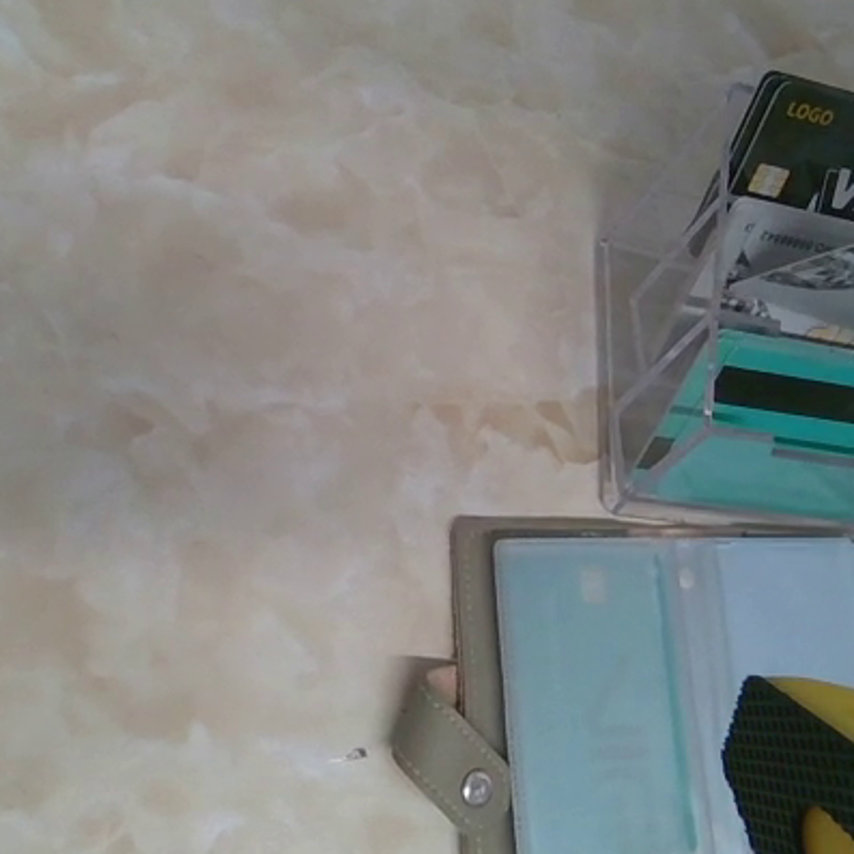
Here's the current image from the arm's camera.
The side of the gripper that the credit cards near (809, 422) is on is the right.
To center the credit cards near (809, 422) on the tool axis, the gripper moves 5.9 inches right and 1.7 inches down.
